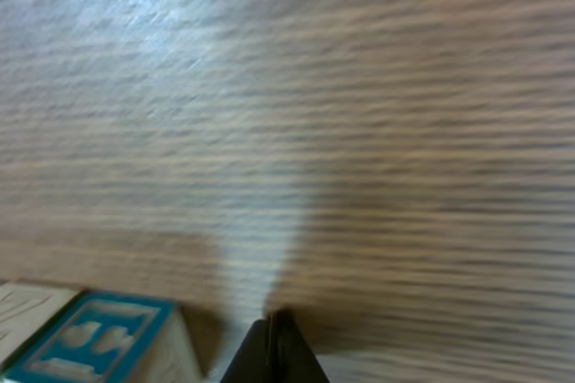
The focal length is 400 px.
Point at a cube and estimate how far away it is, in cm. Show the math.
Pixel: (108, 364)
Edge pixels: (25, 353), (193, 353)
Apparent span = 193 - 25 = 168 px
True span ≈ 3.9 cm
Distance = focal length * true span / apparent span = 400 * 3.9 / 168 = 9.3 cm
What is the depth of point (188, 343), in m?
0.106
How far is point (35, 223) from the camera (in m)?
0.105
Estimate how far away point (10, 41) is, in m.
0.080
